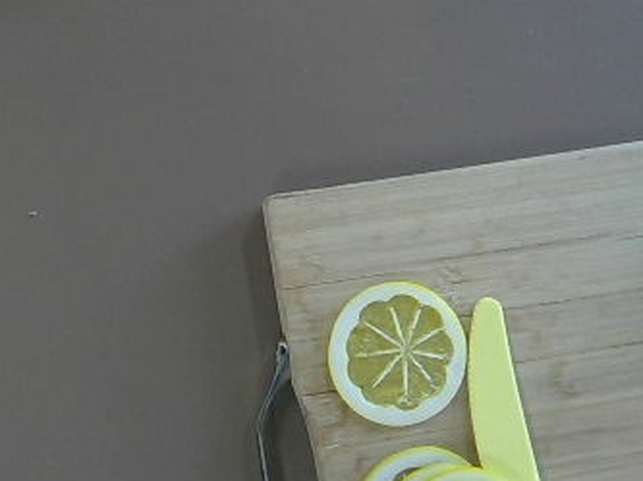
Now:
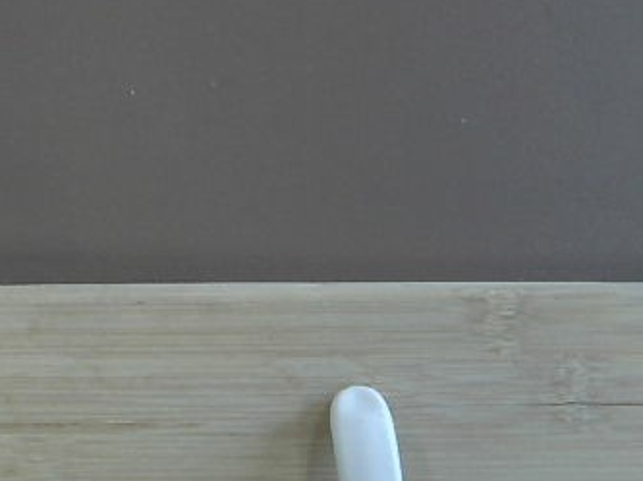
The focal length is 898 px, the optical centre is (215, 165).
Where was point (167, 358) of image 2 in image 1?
[607, 191]
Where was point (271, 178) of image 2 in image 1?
[632, 74]
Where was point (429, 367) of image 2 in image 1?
out of view
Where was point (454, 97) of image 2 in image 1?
out of view
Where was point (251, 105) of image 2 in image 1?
[610, 29]
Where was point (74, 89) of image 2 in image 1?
[496, 34]
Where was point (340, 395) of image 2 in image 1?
out of view
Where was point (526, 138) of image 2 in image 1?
out of view
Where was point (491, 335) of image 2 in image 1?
out of view
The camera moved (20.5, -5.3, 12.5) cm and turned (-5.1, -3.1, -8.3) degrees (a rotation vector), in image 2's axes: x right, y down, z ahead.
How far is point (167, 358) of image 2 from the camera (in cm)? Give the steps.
Match in image 1: (607, 191)
Lens distortion: small
Corrected for the turn = (607, 191) rotated by (5.1, 3.1, 8.3) degrees = (663, 172)
Parallax in x = 663 − 167 = 496 px
Pixels from centre = 663 − 215 = 448 px
Depth = (focal length × move right − pixels from centre × move ahead) / parallax = (898 × 20.5 − 448 × 12.5) / 496 = (18409 − 5600) / 496 = 12809 / 496 = 25.8 cm
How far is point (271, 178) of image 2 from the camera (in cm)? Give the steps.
Match in image 1: (632, 74)
Lens distortion: small
Corrected for the turn = (632, 74) rotated by (5.1, 3.1, 8.3) degrees = (712, 56)
Parallax in x = 712 − 271 = 441 px
Pixels from centre = 712 − 215 = 497 px
Depth = (focal length × move right − pixels from centre × move ahead) / parallax = (898 × 20.5 − 497 × 12.5) / 441 = (18409 − 6212.5) / 441 = 12196.5 / 441 = 27.7 cm
